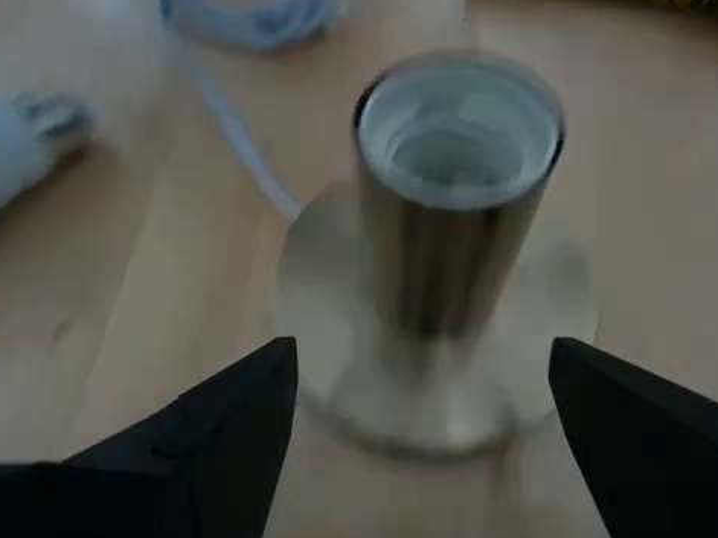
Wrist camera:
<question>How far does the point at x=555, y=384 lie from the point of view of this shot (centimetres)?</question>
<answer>10 centimetres</answer>
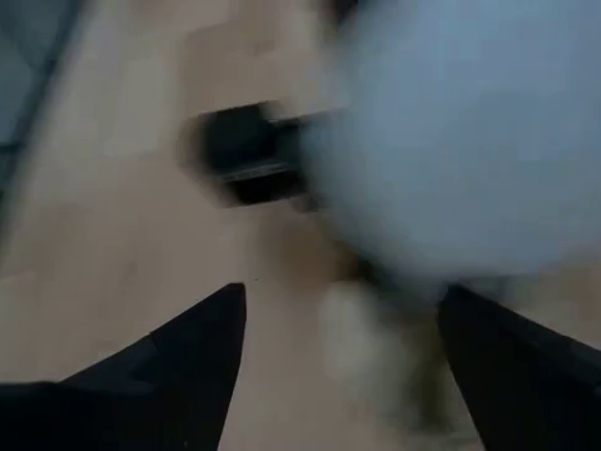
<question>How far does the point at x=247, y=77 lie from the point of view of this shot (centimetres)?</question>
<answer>31 centimetres</answer>
